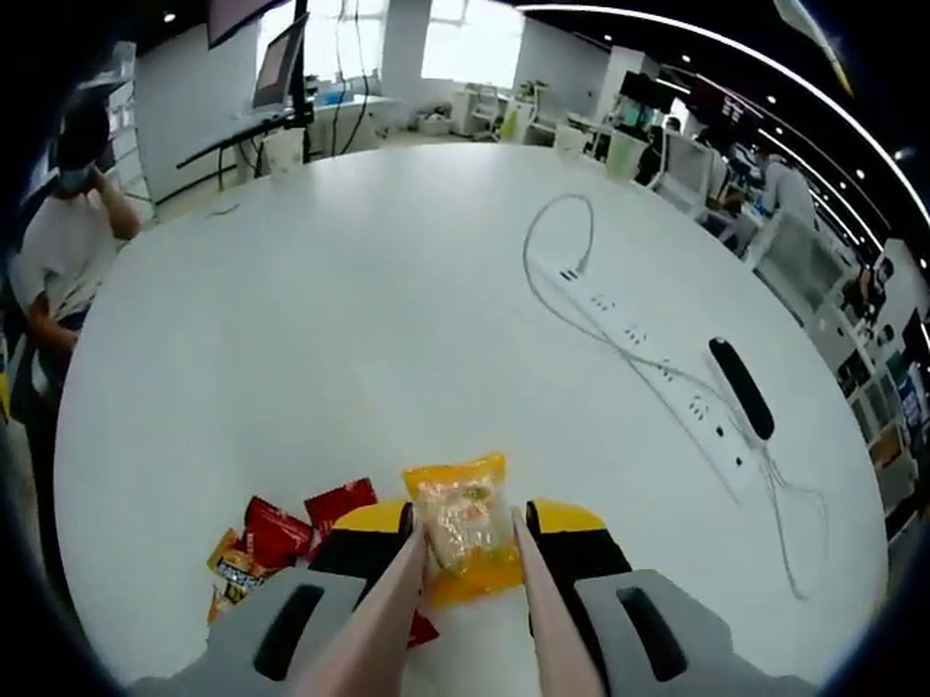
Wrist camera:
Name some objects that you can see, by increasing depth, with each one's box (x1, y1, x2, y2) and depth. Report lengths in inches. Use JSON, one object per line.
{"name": "red snack packet", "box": [243, 497, 312, 569], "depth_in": 4.0}
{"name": "red snack packet", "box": [304, 478, 439, 649], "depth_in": 4.8}
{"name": "white power strip", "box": [529, 258, 760, 502], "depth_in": 7.5}
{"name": "white office chair", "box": [650, 132, 713, 219], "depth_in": 48.8}
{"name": "white office chair", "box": [532, 87, 565, 138], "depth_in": 95.8}
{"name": "white office chair", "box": [471, 86, 501, 139], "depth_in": 120.0}

